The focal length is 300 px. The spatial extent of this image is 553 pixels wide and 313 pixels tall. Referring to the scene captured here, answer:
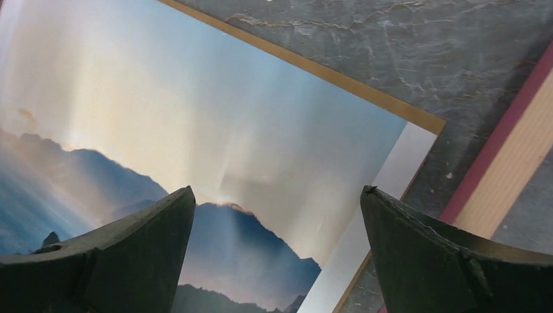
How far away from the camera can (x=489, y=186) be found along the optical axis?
122 mm

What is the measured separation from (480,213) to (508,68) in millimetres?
69

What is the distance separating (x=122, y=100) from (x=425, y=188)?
0.624 feet

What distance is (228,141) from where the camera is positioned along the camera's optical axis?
0.176 meters

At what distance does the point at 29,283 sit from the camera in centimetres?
5.3

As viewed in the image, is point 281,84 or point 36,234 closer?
point 281,84

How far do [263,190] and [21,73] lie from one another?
205mm

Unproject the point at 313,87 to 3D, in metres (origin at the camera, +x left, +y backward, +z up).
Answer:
(-0.020, -0.161, 0.037)

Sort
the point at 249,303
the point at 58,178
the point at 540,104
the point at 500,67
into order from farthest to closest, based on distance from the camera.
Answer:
the point at 58,178 > the point at 249,303 > the point at 500,67 > the point at 540,104

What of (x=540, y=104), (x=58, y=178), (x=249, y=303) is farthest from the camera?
(x=58, y=178)

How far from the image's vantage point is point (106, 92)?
0.200m

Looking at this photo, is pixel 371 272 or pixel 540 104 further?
pixel 371 272

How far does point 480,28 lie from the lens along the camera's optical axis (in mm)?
139

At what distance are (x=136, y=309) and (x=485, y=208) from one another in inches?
5.40

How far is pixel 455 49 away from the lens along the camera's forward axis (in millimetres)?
142

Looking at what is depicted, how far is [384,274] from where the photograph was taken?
118 millimetres

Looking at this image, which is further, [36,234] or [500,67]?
[36,234]

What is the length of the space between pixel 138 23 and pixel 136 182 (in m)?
0.102

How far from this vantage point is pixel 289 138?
16.6 centimetres

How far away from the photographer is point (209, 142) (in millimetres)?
180

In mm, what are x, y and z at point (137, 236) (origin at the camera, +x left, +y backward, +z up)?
(42, -90, -24)

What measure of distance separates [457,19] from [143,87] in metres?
0.181

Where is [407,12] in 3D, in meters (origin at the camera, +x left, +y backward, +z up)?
(-0.065, -0.147, 0.072)
